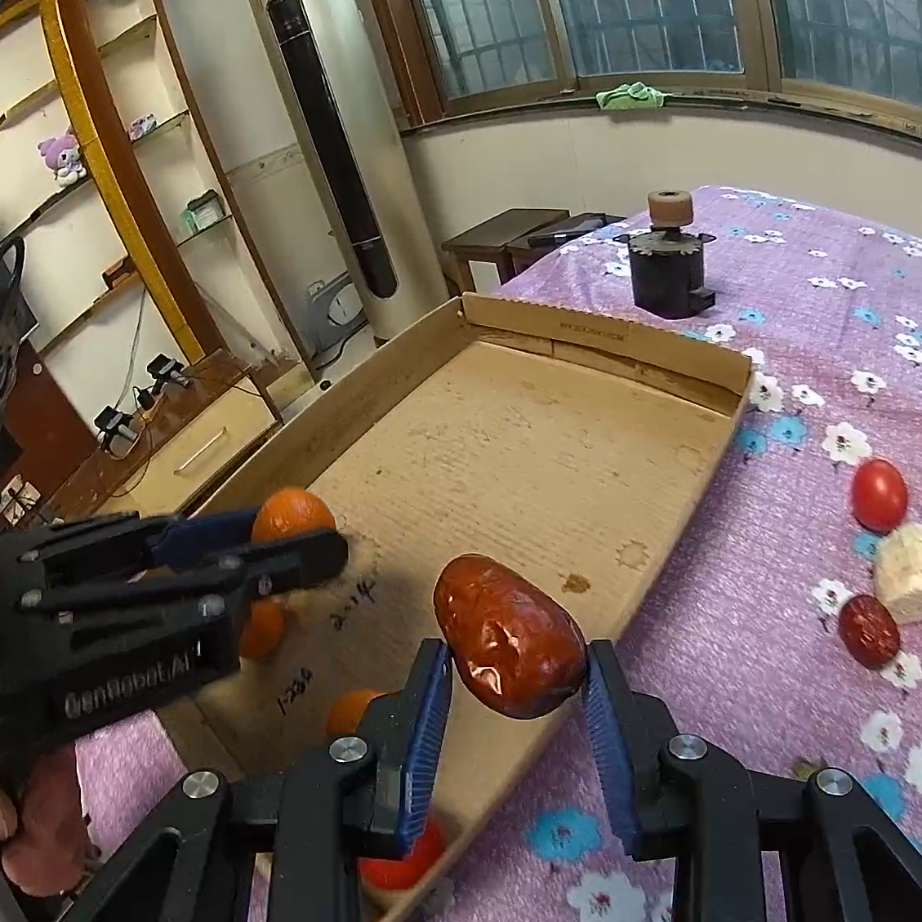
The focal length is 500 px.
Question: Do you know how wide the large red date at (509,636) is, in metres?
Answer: Approximately 0.03 metres

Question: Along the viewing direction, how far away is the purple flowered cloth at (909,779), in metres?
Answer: Approximately 0.12 metres

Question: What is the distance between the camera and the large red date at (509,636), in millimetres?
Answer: Approximately 104 millimetres

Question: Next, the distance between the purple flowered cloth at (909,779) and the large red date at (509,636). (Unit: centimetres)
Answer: Approximately 16 centimetres

